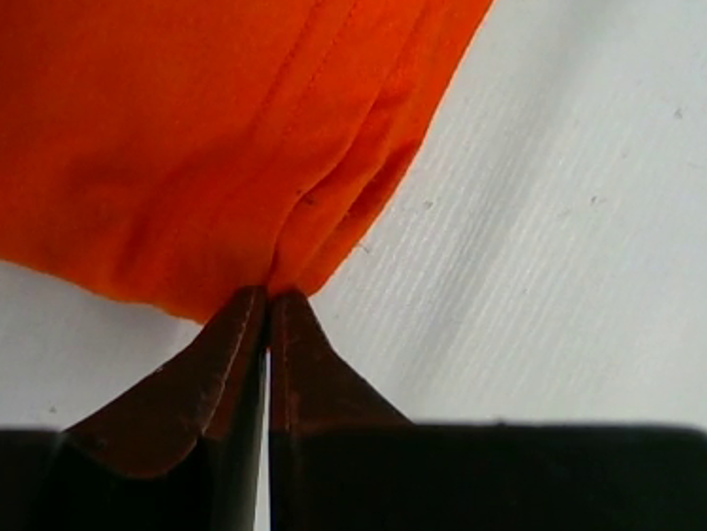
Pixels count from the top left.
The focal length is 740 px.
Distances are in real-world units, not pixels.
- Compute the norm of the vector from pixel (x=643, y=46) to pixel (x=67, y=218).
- About 15.5 centimetres, straight-line.
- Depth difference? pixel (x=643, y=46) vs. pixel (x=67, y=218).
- Pixel (x=643, y=46) sits 5.6 centimetres further back.
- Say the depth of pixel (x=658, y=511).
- Looks like 3.4 centimetres.
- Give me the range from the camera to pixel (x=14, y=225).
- The camera is 14.1 centimetres from pixel (x=14, y=225).
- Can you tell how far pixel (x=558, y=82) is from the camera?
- Its depth is about 19.2 centimetres.
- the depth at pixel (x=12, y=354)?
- Looks like 15.4 centimetres.
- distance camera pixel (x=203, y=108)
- Maybe 14.7 centimetres.
